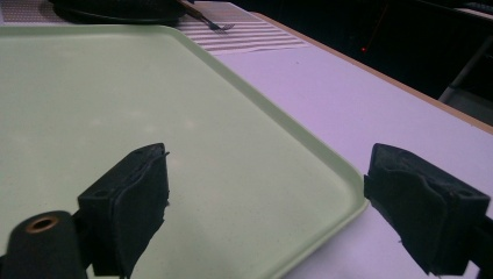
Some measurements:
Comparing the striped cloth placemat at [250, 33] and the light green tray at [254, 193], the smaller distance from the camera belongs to the light green tray.
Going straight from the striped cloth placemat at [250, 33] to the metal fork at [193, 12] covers 0.13 m.
